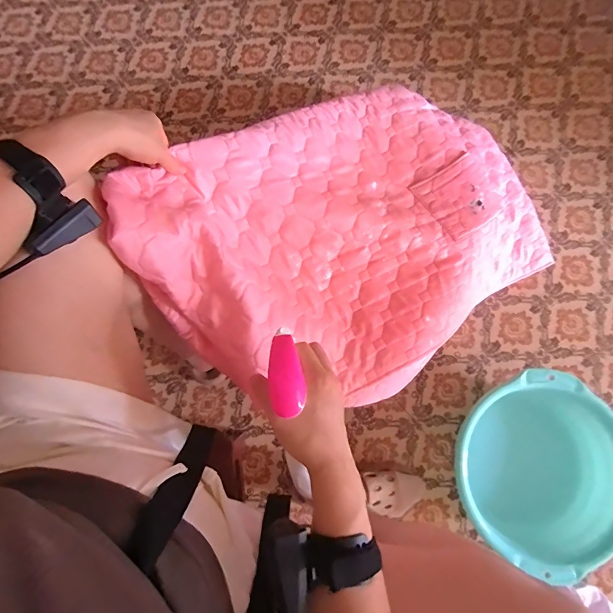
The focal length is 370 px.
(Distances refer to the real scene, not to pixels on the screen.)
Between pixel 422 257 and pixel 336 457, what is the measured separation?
42.0 centimetres

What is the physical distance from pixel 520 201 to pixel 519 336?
11.19 inches

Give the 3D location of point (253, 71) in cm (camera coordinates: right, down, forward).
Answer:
(-13.1, -58.1, 92.6)

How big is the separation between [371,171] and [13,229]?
53.4 cm

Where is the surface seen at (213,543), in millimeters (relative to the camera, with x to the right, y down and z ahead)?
(-87, 221, 349)

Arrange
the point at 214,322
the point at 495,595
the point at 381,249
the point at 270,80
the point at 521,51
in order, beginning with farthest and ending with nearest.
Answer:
the point at 270,80 > the point at 381,249 > the point at 214,322 > the point at 495,595 > the point at 521,51

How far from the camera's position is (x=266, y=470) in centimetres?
73.8

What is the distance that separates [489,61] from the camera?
277mm

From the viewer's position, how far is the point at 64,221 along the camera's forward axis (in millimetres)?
364

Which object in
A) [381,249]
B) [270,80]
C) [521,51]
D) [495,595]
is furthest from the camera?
[270,80]

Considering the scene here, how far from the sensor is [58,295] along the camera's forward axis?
0.40m

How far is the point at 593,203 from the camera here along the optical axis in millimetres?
874

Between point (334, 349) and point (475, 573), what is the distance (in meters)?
0.33

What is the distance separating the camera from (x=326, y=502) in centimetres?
33.1

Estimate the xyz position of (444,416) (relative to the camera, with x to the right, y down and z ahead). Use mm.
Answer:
(284, 227, 771)

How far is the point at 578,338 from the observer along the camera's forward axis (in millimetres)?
808

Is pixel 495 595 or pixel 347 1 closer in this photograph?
pixel 495 595

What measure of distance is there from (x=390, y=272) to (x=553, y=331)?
0.44 m

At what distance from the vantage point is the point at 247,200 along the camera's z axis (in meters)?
0.55

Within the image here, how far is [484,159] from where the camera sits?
756 mm

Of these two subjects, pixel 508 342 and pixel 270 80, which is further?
pixel 270 80

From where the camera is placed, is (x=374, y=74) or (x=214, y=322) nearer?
(x=214, y=322)

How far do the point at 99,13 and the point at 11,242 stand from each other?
96.9 centimetres
